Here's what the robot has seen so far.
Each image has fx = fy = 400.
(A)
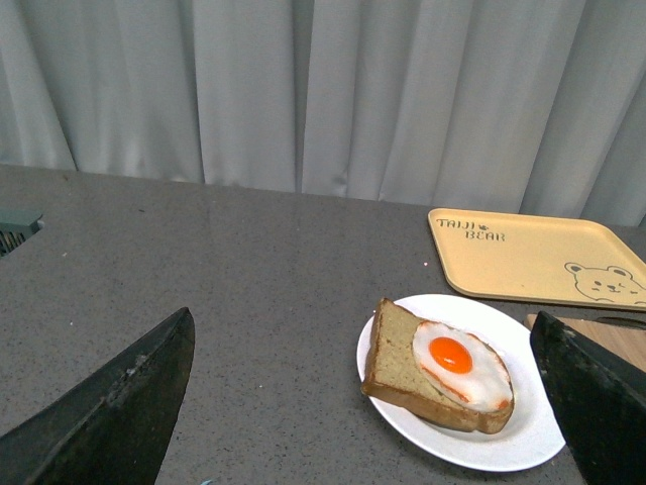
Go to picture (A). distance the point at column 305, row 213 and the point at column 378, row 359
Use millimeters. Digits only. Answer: 388
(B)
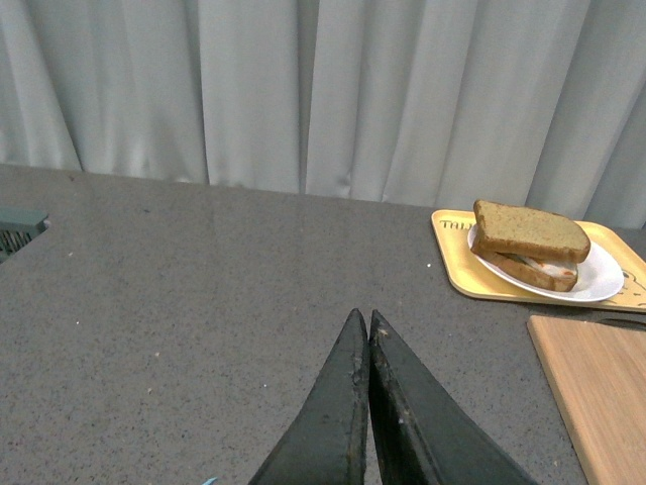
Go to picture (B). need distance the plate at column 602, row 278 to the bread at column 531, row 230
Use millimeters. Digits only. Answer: 125
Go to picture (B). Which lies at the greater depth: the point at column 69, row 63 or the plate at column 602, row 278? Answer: point at column 69, row 63
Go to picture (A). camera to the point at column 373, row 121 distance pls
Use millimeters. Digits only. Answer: 669
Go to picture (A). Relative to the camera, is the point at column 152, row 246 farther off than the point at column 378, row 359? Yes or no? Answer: yes
